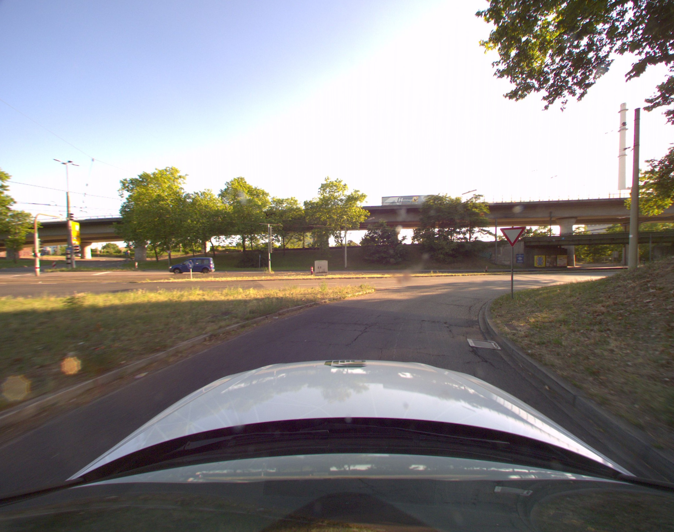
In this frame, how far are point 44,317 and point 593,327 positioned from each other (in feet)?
39.2

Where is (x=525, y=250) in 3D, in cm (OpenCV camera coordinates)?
(3992, -308, 5485)

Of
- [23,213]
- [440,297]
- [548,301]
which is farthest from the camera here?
[23,213]

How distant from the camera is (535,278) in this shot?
2544 centimetres

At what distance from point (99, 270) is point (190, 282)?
2607 cm

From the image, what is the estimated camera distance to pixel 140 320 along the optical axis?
5.77 meters

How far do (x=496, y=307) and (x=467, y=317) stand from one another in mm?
1463

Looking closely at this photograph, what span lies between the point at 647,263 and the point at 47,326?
54.2 feet

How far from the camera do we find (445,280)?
870 inches

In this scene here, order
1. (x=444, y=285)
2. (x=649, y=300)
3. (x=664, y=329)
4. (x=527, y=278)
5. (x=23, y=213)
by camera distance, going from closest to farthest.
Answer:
(x=664, y=329) → (x=649, y=300) → (x=444, y=285) → (x=527, y=278) → (x=23, y=213)

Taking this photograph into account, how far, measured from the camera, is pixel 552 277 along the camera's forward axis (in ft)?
86.9

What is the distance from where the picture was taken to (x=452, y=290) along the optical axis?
47.8 ft

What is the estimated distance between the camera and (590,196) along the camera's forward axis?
186 feet

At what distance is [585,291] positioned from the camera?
7967mm

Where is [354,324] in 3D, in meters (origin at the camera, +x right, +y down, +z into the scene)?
(0.32, 1.54, 6.59)

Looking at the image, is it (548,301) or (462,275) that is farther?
(462,275)

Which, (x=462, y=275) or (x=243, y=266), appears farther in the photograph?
(x=243, y=266)

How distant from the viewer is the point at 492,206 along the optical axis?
61425 millimetres

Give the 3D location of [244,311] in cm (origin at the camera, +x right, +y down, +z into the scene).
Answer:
(-277, 132, 715)

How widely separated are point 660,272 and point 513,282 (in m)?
16.1

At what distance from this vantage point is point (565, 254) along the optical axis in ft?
194

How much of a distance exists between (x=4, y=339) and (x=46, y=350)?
1.42 meters
